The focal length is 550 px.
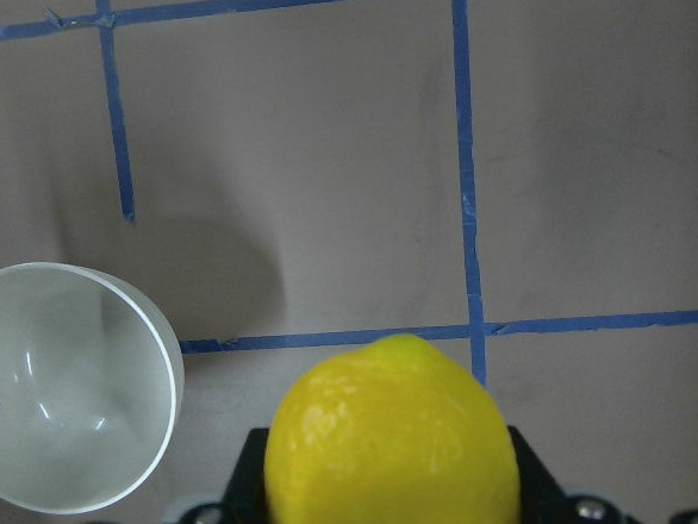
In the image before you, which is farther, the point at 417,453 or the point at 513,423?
the point at 513,423

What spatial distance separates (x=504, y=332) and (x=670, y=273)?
11.8 cm

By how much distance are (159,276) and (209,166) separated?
91mm

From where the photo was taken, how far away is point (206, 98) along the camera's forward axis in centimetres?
38.4

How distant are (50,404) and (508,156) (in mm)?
364

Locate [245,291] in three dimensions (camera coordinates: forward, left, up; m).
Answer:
(0.406, 0.076, -0.021)

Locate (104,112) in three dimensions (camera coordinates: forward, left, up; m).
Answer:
(0.390, 0.174, 0.106)

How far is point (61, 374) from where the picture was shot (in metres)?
0.406

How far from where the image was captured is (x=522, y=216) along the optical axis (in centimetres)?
38.3

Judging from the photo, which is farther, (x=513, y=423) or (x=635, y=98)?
(x=513, y=423)

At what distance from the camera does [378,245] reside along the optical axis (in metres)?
0.393

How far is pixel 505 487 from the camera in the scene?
0.131 metres

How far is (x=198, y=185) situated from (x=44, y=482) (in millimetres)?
219

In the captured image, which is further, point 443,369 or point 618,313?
point 618,313

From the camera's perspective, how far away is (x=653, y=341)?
39.2cm

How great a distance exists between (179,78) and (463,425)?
0.333 m

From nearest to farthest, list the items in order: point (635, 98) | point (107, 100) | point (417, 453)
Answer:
point (417, 453), point (635, 98), point (107, 100)

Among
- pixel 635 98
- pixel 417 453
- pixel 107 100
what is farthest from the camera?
pixel 107 100

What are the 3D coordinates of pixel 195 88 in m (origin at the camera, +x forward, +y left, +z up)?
(0.383, 0.107, 0.121)

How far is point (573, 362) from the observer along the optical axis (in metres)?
0.398

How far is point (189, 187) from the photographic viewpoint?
39.5 cm

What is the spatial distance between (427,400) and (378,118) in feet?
0.904

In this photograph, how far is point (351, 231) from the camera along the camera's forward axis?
1.289ft
